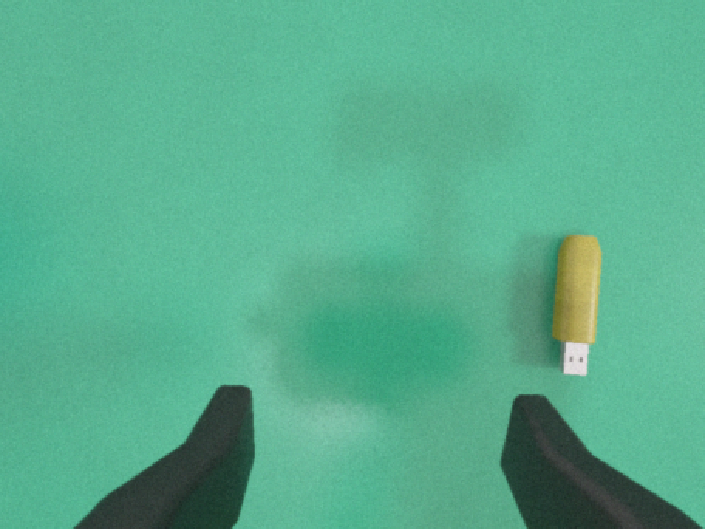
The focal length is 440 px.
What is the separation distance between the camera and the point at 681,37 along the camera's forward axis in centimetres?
16.8

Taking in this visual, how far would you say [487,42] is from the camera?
0.564 ft

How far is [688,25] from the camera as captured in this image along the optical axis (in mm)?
167

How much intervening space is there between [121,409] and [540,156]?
19.8 centimetres

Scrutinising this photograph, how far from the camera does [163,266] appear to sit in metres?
0.181

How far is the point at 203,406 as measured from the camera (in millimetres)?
181

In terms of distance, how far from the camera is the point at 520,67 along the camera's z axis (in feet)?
0.562

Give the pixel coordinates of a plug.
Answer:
[577,300]

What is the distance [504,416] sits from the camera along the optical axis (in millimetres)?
174

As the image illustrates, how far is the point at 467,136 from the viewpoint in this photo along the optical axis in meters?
0.173

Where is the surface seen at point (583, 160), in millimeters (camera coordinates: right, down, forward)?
(89, -40, 171)

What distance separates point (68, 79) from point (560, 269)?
8.34 inches

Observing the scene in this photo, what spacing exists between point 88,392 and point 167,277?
0.059 meters

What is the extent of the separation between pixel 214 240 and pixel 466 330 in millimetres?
108

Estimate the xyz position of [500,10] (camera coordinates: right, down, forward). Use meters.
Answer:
(0.057, -0.099, 0.171)
